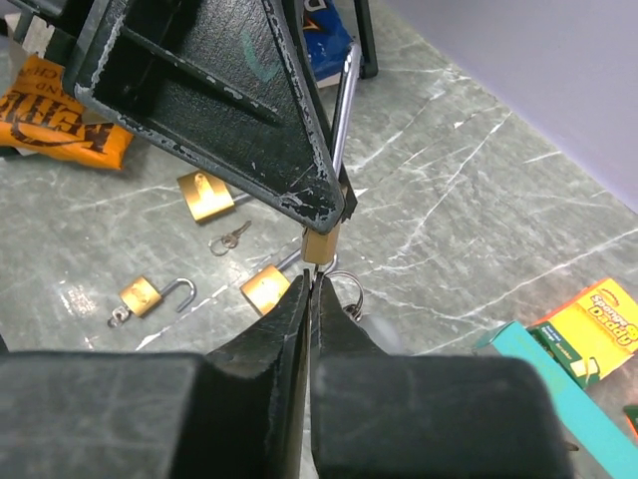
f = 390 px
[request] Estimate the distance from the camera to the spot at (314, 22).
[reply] 512 mm.
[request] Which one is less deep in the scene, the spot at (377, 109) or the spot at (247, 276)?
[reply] The spot at (247, 276).
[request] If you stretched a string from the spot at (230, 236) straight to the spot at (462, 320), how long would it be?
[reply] 289 mm.
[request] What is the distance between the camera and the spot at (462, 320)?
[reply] 450 mm.
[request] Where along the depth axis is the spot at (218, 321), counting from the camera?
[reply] 428 mm.
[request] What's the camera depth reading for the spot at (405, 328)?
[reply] 441 mm.
